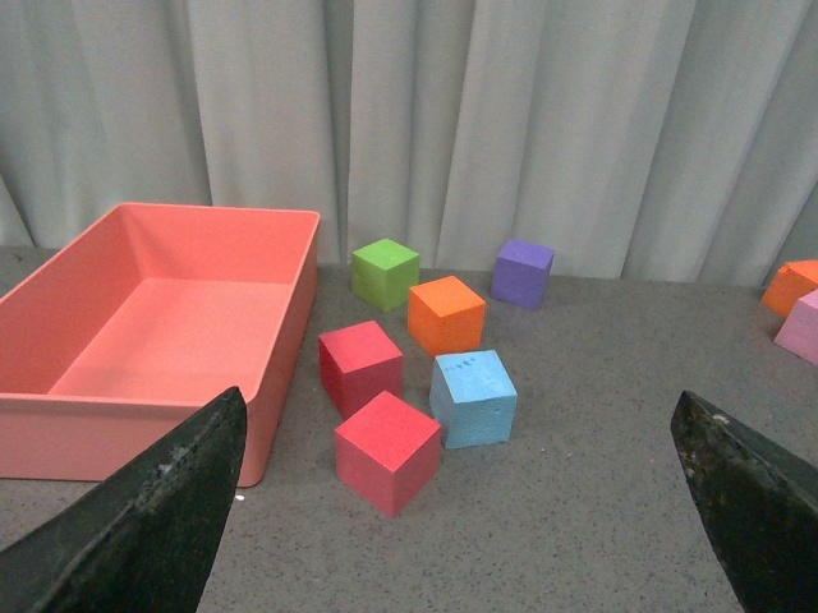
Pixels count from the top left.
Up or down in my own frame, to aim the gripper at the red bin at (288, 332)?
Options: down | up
down
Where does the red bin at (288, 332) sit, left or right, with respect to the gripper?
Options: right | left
left
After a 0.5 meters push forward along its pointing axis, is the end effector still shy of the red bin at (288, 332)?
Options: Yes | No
No
